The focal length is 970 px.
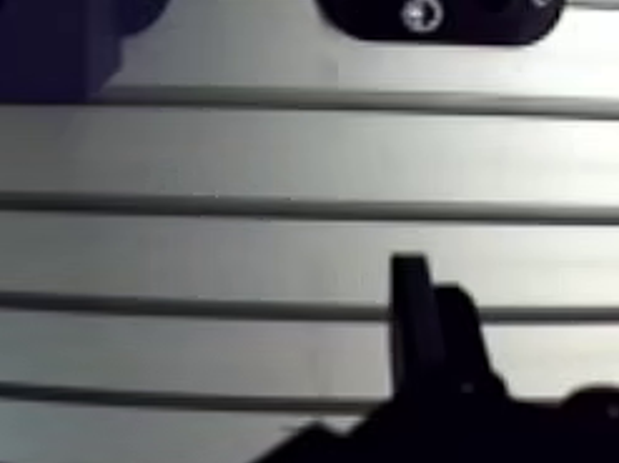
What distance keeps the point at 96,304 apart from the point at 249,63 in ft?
0.453

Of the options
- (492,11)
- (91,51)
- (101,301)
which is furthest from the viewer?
(101,301)

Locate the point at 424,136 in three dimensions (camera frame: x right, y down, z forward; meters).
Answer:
(0.051, -0.042, 0.420)

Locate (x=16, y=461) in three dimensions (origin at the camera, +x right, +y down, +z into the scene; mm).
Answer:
(-152, 121, 476)

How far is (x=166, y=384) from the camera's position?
0.460 metres

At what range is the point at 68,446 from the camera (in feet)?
1.550

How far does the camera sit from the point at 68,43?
0.337 m

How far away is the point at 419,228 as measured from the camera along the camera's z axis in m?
0.434

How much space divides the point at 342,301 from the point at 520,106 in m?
0.121

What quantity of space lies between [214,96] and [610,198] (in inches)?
7.32

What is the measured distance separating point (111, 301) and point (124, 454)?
0.083m

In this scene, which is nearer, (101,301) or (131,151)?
(131,151)

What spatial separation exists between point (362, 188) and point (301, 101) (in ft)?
0.155

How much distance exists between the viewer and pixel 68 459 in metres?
0.475

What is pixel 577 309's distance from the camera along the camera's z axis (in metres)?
0.452

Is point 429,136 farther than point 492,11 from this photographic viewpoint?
Yes

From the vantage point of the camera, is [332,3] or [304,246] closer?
[332,3]

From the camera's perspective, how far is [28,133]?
421 millimetres

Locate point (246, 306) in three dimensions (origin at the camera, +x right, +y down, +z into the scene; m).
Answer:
(-0.029, 0.035, 0.452)

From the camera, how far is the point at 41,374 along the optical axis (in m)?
0.459

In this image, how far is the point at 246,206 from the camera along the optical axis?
43.6 centimetres

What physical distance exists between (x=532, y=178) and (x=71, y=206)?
0.692ft

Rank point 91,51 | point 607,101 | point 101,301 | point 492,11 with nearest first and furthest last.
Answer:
point 91,51 < point 492,11 < point 607,101 < point 101,301
